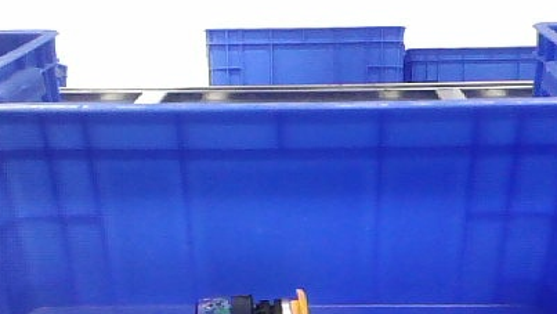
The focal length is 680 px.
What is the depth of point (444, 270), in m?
0.517
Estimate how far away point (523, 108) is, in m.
0.462
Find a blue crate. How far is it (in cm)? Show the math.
Pixel: (255, 57)
Opposite edges: (209, 57), (403, 54)
Size in the image = √((403 - 209)² + (57 - 54)²) = 194 px
Actual size ≈ 42.4 cm
Depth = focal length × actual size / size in the image = 680 × 42.4 / 194 = 148.6 cm
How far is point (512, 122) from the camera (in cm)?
46.6
